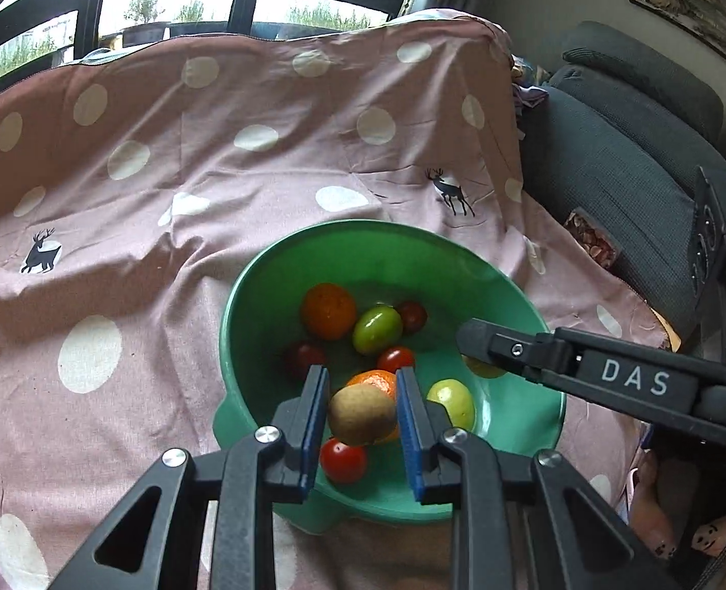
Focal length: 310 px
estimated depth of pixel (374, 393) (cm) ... 11.8
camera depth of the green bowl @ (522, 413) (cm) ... 18.1
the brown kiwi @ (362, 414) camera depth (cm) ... 11.2
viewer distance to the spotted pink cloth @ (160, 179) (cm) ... 32.9
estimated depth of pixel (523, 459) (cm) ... 7.2
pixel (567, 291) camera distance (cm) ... 42.7
